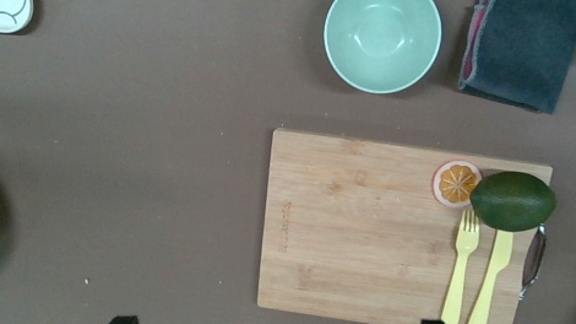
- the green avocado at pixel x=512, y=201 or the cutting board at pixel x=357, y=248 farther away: The cutting board.
